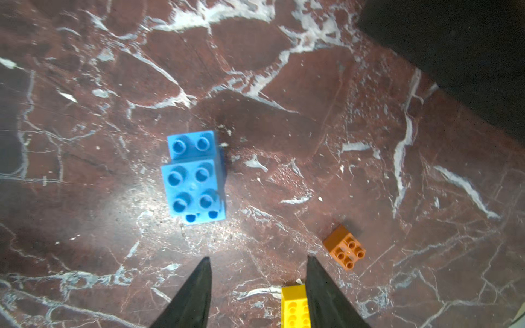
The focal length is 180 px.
### In the direction the fingers point, how far is the orange brick ahead of the jaws (cm)? Leave out the unit.
8.1

### Left or right of the claw is the orange brick?
right

